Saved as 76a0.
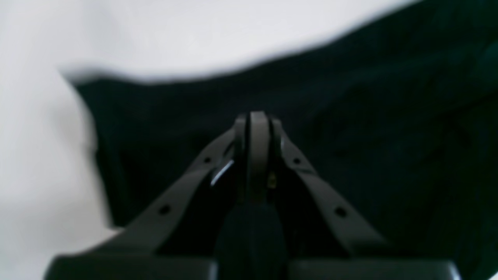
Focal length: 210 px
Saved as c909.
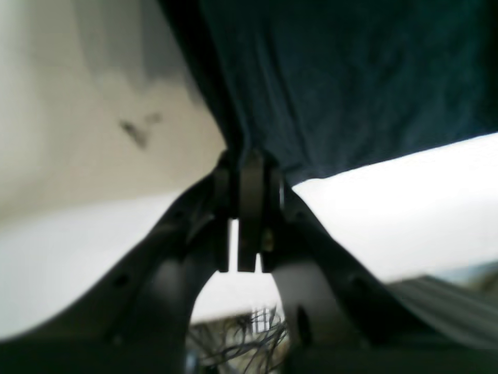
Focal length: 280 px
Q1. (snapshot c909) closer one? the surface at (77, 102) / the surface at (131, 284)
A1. The surface at (131, 284).

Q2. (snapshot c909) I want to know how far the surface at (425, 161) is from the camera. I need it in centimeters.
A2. 18.2cm.

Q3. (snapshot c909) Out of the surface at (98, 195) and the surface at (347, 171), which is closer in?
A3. The surface at (98, 195).

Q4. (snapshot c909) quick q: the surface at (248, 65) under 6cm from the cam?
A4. No.

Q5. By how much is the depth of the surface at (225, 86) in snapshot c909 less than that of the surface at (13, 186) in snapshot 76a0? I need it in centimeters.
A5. 8.1cm.

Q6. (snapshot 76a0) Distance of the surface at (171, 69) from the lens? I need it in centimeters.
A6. 18.9cm.

